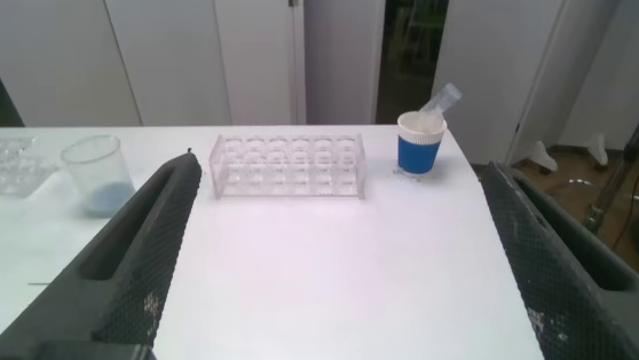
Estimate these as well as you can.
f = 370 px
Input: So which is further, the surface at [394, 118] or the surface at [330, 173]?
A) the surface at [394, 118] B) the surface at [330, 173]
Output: A) the surface at [394, 118]
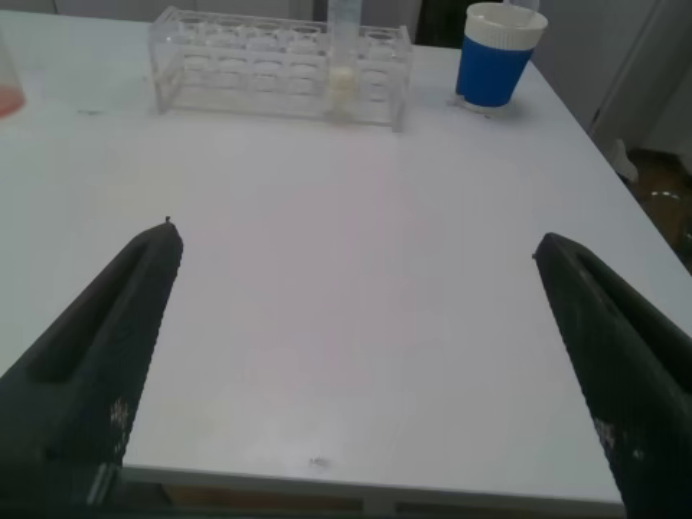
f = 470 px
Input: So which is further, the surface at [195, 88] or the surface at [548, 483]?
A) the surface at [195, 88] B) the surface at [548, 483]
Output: A) the surface at [195, 88]
